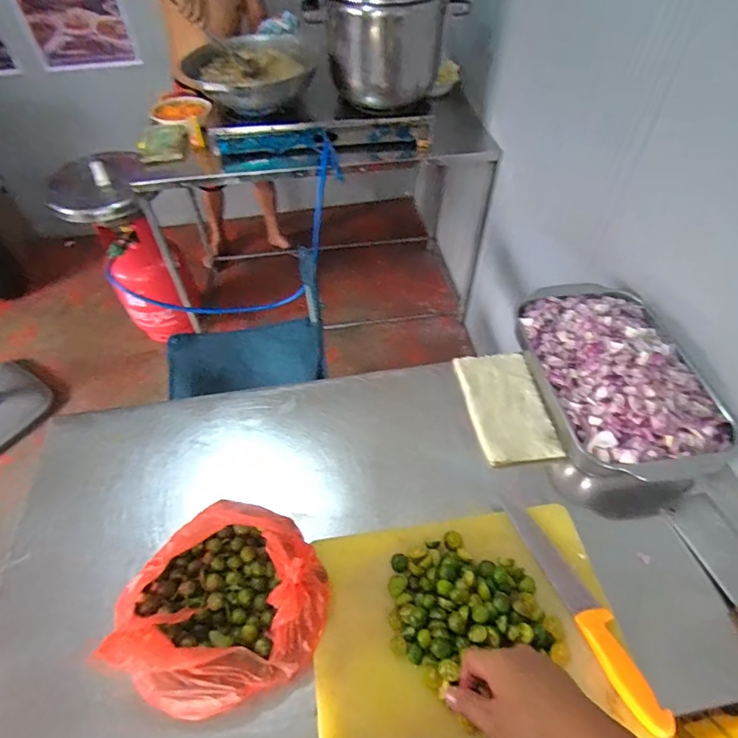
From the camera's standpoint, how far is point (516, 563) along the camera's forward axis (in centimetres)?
66.5

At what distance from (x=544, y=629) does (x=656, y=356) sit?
475 millimetres

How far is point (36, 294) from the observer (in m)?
2.138

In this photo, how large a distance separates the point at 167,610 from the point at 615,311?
0.904 meters

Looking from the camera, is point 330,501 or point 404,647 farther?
point 330,501

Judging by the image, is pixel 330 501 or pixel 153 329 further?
pixel 153 329

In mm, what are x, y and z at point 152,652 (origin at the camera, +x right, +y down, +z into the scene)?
(-262, 342, 559)

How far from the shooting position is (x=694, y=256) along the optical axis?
837 mm

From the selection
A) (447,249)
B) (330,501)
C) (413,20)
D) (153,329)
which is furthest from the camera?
(447,249)

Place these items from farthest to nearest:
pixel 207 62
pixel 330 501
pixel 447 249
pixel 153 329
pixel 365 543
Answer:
1. pixel 447 249
2. pixel 153 329
3. pixel 207 62
4. pixel 330 501
5. pixel 365 543

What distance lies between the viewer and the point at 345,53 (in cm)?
131.3

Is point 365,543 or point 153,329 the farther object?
point 153,329

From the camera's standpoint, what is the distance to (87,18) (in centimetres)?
177.6

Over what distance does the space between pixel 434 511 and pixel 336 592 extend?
19.9cm

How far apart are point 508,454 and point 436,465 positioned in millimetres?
127

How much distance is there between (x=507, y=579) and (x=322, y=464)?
350 millimetres

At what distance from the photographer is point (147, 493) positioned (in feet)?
2.522

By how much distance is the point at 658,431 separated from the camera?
0.724m

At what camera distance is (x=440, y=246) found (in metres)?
2.324

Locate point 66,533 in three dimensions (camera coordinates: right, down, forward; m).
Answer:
(-0.494, 0.269, 0.757)

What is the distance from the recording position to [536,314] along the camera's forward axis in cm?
91.2

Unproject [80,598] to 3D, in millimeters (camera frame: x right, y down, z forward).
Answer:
(-447, 355, 717)

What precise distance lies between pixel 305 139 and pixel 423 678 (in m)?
1.451
